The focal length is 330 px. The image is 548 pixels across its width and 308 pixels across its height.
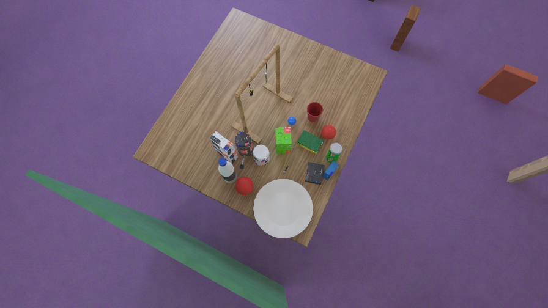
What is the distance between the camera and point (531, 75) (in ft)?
7.228

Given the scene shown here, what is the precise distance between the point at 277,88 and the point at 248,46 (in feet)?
1.039

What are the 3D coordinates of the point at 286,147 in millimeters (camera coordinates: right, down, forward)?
(54, -28, 1442)

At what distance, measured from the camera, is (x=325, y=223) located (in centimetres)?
222.7

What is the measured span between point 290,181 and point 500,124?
189.5 cm

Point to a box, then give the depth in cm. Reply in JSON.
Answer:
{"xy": [330, 170], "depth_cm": 140.8}

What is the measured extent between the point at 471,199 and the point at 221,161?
185.7 cm

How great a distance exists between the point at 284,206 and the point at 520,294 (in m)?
1.746

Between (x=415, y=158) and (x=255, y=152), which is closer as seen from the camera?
(x=255, y=152)

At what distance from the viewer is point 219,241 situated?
2199 mm

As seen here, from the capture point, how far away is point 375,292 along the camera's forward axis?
6.855 ft

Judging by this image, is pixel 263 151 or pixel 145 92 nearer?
pixel 263 151

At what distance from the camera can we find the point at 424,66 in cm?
259.9

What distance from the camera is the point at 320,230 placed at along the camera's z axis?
87.19 inches

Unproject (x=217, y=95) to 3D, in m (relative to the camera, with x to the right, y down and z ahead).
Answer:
(-0.275, -0.287, 1.619)

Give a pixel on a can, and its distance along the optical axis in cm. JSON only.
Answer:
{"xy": [334, 152], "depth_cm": 137.7}

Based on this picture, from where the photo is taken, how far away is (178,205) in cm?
228.0

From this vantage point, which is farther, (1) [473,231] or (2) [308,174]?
(1) [473,231]

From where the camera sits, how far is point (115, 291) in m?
2.110
